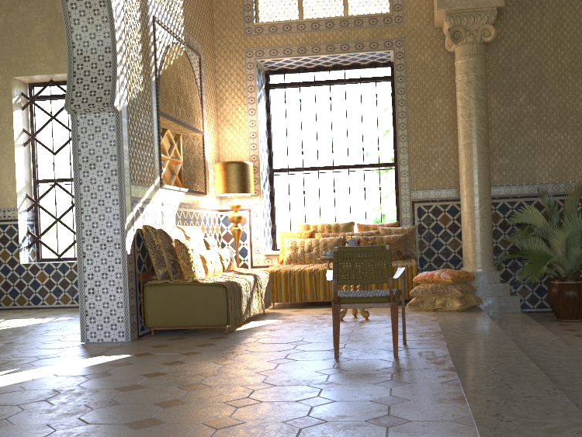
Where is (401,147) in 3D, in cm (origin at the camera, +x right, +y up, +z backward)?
(222, 143, -1373)

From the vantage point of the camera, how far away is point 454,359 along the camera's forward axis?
6962 millimetres

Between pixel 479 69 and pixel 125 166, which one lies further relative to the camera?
pixel 479 69

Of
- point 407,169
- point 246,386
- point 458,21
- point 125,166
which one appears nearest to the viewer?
point 246,386

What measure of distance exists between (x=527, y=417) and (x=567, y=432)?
1.33ft

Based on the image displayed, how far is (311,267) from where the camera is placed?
1284cm

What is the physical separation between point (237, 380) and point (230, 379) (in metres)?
0.12

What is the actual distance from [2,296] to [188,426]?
1152cm

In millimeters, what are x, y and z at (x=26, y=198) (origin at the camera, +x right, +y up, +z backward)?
(-5789, 434, -15445)

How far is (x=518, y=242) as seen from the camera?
1199 cm

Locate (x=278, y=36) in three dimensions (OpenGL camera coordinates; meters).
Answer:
(-0.25, 3.71, -14.19)

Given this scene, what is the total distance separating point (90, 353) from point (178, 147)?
5.15 meters

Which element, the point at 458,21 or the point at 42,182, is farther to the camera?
the point at 42,182

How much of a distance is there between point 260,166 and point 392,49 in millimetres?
3548

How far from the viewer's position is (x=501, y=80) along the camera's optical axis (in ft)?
44.1

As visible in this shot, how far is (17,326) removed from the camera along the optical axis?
38.9 ft

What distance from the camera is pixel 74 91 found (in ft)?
30.9

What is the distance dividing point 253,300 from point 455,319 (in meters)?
3.12

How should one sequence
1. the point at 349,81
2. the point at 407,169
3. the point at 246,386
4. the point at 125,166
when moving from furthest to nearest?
1. the point at 349,81
2. the point at 407,169
3. the point at 125,166
4. the point at 246,386

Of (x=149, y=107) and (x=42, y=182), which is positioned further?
(x=42, y=182)

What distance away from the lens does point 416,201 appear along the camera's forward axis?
13.7m

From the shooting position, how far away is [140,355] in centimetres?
823

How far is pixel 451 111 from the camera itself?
44.6 ft
